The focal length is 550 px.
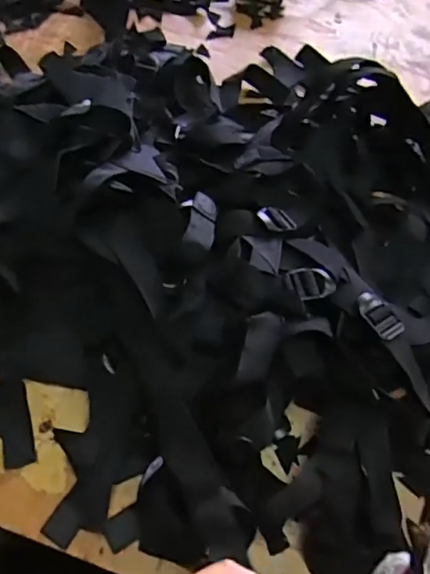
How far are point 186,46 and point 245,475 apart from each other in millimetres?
554

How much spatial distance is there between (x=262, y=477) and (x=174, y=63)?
48.2 centimetres

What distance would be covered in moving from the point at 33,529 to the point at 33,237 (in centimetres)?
24.3

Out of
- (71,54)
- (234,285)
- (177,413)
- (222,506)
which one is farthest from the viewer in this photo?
(71,54)

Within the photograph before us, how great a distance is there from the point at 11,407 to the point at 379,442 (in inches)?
12.07

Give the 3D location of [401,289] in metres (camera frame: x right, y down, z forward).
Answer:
(0.171, 0.003, 0.519)

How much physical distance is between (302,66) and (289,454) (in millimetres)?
484

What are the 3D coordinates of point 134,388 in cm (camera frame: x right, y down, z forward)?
(-6.7, 8.4, 45.8)

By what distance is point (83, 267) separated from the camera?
494 millimetres

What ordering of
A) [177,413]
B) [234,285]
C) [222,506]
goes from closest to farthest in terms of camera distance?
[222,506]
[177,413]
[234,285]

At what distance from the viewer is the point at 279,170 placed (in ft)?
1.767

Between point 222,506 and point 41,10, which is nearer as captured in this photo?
point 222,506

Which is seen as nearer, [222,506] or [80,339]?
[222,506]

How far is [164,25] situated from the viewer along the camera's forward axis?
745mm

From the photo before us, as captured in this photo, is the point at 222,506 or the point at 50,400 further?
the point at 50,400

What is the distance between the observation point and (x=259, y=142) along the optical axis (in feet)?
1.911

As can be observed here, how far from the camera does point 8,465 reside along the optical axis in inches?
17.59

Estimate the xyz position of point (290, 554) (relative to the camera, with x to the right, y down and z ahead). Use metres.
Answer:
(0.059, 0.212, 0.442)

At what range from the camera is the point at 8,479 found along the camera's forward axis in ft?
1.453

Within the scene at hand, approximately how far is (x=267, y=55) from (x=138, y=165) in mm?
300

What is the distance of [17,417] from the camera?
1.525 ft

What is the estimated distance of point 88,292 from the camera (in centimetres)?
49.4

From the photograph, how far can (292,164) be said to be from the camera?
1.776 ft
